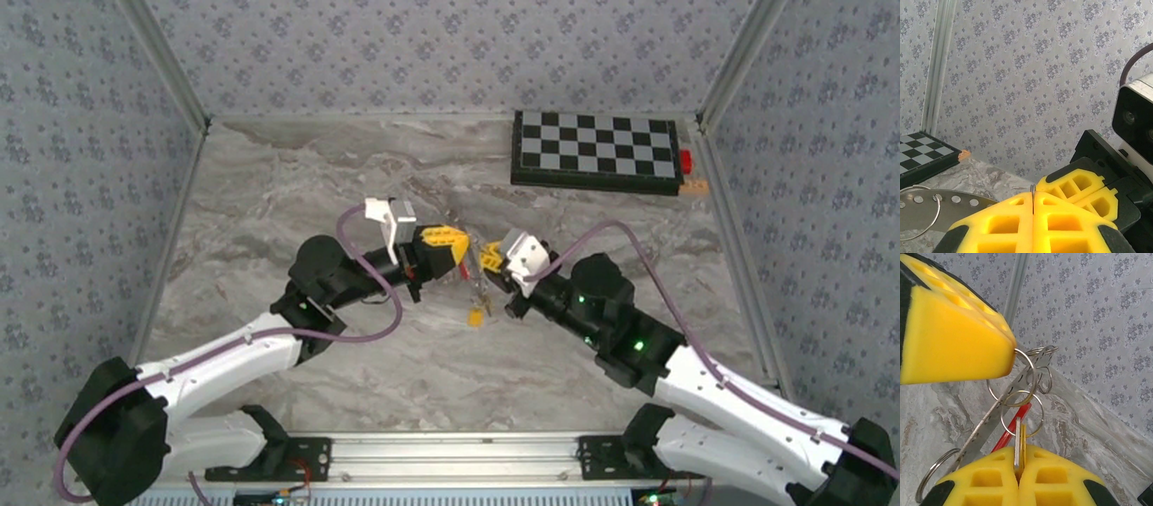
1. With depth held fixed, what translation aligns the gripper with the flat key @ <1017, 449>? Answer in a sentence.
Lining the jaws up with the flat key @ <1017, 449> requires a translation of 0.0 cm left and 1.4 cm up.
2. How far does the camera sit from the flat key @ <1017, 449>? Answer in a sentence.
Along the camera's viewing axis, the flat key @ <1017, 449> is 7.9 cm out.
